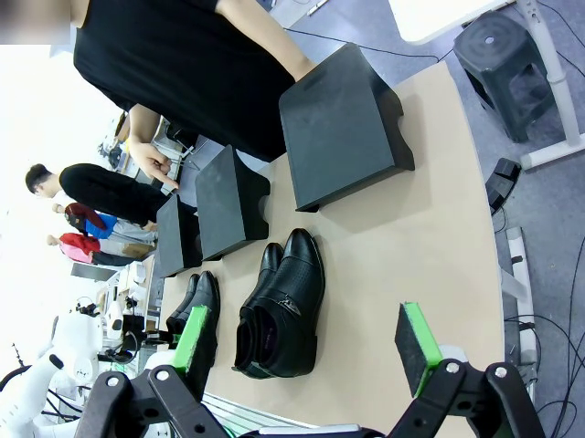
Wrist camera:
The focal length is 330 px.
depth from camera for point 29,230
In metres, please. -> about 3.497 metres
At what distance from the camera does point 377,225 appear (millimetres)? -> about 528 millimetres
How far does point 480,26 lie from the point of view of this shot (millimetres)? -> about 914 millimetres
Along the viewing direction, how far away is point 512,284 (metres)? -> about 0.930 metres
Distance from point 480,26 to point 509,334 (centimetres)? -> about 113.6 centimetres
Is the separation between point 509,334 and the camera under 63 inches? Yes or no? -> yes
